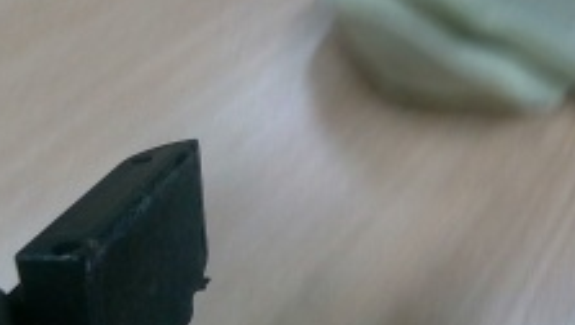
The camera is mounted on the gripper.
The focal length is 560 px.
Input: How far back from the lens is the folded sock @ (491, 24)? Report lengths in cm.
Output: 16.8
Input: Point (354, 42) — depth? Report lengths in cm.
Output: 17.0
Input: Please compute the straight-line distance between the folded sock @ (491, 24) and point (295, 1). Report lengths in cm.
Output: 6.2
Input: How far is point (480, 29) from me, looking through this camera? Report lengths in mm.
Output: 168
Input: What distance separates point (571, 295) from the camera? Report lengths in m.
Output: 0.135
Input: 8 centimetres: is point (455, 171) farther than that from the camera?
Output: Yes.
